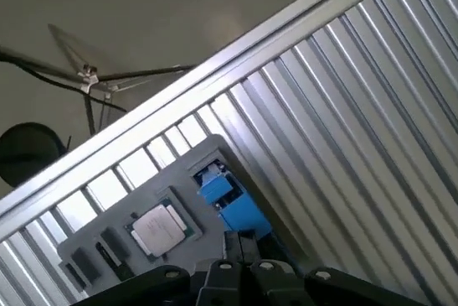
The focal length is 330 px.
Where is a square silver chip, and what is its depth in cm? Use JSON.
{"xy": [161, 230], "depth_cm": 32.8}
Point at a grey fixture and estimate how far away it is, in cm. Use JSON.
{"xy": [187, 178], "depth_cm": 33.9}
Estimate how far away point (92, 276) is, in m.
0.33
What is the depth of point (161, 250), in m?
0.33
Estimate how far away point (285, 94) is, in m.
0.35
